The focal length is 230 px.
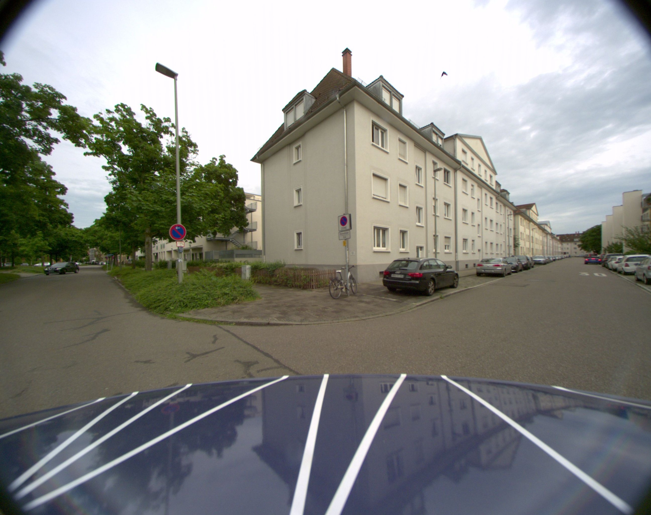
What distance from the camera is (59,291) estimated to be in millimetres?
13271

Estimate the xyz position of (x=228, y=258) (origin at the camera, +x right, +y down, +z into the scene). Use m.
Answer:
(-11.03, -0.15, 25.75)

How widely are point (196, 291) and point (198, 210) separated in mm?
5364

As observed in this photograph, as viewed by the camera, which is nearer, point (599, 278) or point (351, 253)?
point (351, 253)

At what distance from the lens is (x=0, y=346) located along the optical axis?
467 cm

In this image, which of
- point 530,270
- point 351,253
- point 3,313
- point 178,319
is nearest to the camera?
point 178,319

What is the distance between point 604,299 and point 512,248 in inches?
1584

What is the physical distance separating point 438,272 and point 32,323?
521 inches

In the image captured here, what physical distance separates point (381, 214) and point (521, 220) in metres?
50.2

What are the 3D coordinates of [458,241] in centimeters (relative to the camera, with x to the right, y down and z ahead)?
(1261, -176, 2192)

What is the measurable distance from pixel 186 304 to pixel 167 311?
513mm

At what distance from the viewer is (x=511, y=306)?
300 inches

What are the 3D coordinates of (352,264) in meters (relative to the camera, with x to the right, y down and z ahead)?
(1.39, 0.23, 12.35)

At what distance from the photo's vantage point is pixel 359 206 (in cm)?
1226

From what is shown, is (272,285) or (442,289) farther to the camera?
(272,285)

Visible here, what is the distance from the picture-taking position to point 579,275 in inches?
723

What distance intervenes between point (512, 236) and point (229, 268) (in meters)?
47.6

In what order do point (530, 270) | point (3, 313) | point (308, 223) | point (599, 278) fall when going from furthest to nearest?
point (530, 270), point (599, 278), point (308, 223), point (3, 313)

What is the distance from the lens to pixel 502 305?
779cm

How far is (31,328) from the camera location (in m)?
5.97

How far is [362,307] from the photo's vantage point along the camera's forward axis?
7601 millimetres

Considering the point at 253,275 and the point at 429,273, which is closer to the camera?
the point at 429,273

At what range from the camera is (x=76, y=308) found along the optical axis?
845 cm
